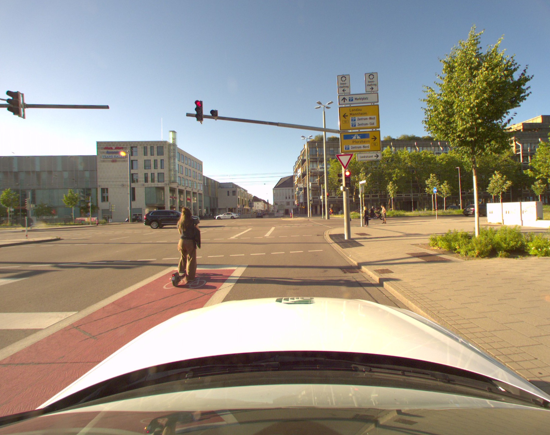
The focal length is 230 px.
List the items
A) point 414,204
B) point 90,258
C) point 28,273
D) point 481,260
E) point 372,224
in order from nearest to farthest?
point 481,260 → point 28,273 → point 90,258 → point 372,224 → point 414,204

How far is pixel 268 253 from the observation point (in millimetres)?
8303

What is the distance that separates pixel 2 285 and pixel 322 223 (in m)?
20.3

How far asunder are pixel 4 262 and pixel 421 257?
1247cm

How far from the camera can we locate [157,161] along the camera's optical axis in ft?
208

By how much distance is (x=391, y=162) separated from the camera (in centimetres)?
5633

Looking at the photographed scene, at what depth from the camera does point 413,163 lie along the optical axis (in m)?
52.9

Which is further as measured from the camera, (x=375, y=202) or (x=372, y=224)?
(x=375, y=202)

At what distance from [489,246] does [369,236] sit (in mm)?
5872

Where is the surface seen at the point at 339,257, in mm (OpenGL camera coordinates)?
(2014, -1211, -7177)

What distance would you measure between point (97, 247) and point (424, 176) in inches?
2433

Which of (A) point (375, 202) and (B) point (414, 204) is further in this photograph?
(A) point (375, 202)

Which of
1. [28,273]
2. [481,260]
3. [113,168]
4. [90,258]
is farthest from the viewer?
[113,168]

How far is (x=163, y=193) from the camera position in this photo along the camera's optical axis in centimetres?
6820

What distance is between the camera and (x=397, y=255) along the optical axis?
22.2 ft

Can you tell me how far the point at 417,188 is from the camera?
66594 millimetres

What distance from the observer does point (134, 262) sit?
291 inches

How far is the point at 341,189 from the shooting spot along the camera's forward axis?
2393 inches

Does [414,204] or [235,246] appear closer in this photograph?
[235,246]

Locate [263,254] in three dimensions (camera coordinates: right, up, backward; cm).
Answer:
(-34, -124, -797)

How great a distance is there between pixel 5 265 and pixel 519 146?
10099cm

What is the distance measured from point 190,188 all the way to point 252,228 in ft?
211

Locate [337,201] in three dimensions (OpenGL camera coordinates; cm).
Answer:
(1787, 454, -6501)
